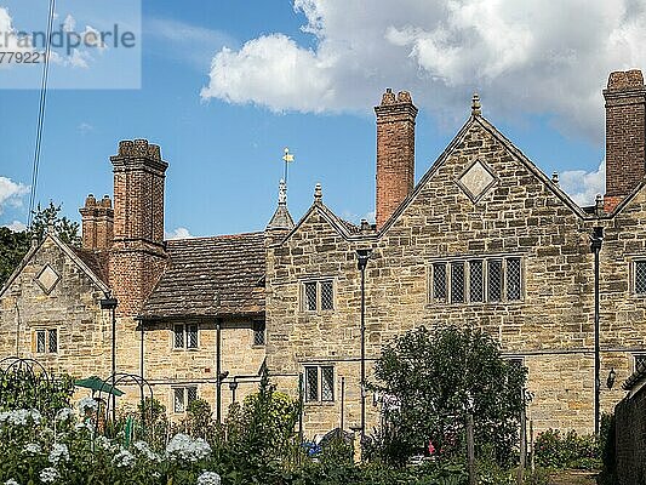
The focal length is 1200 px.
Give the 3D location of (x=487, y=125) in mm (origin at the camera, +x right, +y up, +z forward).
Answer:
(4484, 3182, 32752)

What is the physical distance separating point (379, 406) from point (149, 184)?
11059 millimetres

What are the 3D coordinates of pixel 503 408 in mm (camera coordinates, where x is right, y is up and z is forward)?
(4165, -3816, 27768)

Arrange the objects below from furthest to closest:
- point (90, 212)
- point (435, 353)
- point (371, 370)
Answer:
point (90, 212), point (371, 370), point (435, 353)

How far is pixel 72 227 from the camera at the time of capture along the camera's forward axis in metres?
66.8

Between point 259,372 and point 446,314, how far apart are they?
6414 mm

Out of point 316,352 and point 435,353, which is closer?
point 435,353

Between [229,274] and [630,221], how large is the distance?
514 inches

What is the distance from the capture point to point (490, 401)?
90.6 feet

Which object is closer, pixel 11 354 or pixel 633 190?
pixel 633 190

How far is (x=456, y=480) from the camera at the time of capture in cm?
1827

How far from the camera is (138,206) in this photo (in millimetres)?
38091

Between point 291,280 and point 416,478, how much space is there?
16.9 m

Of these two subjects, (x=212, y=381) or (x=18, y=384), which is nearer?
(x=18, y=384)

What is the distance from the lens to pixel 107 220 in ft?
143

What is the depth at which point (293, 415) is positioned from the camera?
32468mm

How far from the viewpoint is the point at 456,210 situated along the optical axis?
33033mm

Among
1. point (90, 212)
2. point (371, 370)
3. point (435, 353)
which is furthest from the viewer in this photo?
point (90, 212)

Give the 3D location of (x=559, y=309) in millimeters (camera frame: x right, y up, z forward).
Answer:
(6206, -1766, 31613)

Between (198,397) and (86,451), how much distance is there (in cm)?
2293

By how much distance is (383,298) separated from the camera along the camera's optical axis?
3378cm

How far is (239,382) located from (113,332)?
15.4ft

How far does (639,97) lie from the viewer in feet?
104
